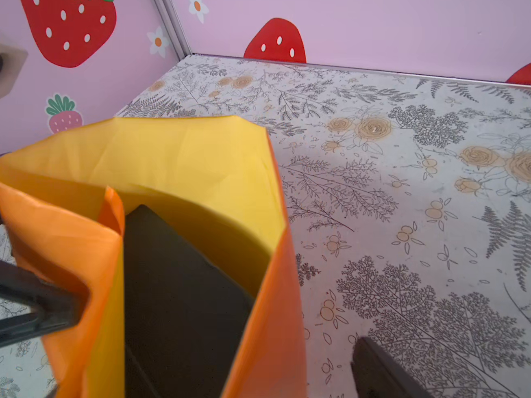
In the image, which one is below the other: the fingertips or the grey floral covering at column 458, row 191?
The fingertips appear below the grey floral covering at column 458, row 191 in the image.

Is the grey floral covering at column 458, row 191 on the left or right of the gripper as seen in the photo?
Right!

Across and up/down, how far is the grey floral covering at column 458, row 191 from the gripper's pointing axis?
Move the gripper 208 mm right and 21 mm down.

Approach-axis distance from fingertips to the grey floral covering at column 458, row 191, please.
Around 176 mm forward.

